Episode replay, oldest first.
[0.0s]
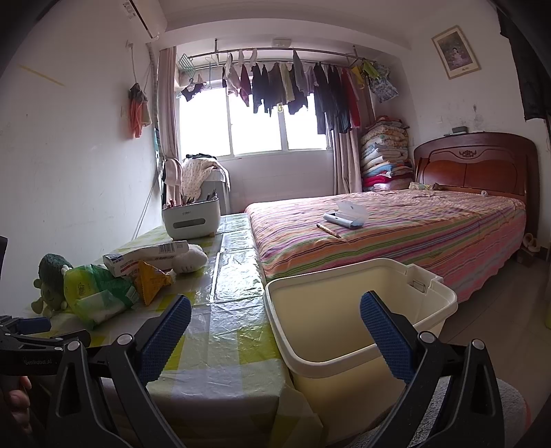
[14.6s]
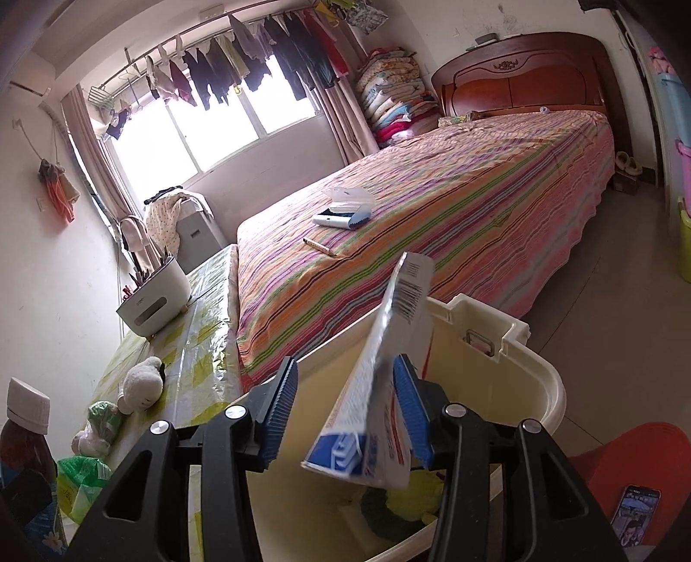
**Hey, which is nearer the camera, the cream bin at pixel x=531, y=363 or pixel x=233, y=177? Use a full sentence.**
In the comparison between the cream bin at pixel x=531, y=363 and pixel x=233, y=177, the closer to the camera is the cream bin at pixel x=531, y=363.

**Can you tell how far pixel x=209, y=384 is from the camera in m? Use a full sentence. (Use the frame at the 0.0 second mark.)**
The depth of pixel x=209, y=384 is 0.13 meters.

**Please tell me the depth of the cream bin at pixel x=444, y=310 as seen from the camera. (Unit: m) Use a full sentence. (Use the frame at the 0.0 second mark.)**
The range from the camera to the cream bin at pixel x=444, y=310 is 0.16 meters.

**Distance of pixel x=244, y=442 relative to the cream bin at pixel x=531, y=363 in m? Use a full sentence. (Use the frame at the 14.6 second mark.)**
The straight-line distance between the cream bin at pixel x=531, y=363 and pixel x=244, y=442 is 0.15 meters.

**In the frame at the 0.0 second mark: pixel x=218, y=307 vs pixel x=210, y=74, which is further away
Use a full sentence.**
Checking pixel x=218, y=307 against pixel x=210, y=74, the farther from the camera turns out to be pixel x=210, y=74.

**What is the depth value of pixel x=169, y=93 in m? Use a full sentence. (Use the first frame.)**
Pixel x=169, y=93 appears at a camera distance of 1.57 meters.

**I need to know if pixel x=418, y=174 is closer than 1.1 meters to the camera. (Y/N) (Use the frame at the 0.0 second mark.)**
N

